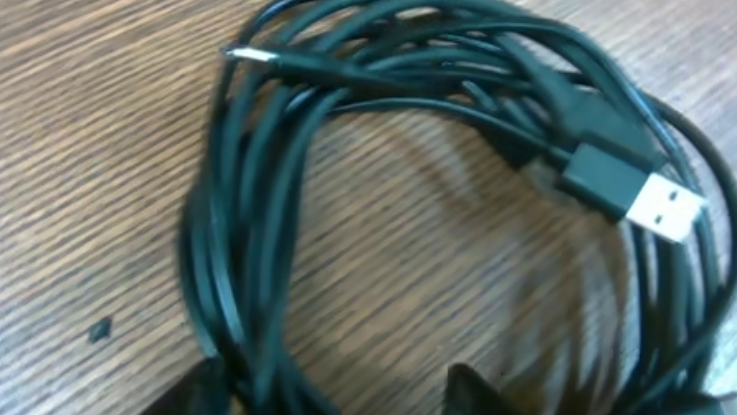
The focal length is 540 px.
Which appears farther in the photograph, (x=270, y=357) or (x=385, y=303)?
(x=385, y=303)

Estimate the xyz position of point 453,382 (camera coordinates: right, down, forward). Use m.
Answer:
(0.014, 0.029, 0.089)

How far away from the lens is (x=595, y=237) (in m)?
0.151

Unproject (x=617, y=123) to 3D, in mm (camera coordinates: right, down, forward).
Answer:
(53, -18, 117)

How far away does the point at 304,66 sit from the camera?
0.116 meters

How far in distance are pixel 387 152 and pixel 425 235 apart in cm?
2.3

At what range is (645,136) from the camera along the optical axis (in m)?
0.116

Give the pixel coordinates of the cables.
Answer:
[242,230]

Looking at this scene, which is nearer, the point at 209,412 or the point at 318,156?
the point at 209,412

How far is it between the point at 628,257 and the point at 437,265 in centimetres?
5.9

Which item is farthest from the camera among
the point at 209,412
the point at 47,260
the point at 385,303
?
the point at 385,303

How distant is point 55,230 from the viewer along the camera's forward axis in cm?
10.8

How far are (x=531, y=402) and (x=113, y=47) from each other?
0.131m

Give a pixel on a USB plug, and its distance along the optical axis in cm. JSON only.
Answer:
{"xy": [640, 197], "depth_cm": 11.1}

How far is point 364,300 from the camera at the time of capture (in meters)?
0.126

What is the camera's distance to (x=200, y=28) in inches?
5.10

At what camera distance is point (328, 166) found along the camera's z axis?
0.131 m

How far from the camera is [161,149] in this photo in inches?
4.70

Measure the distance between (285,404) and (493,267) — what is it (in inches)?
2.56
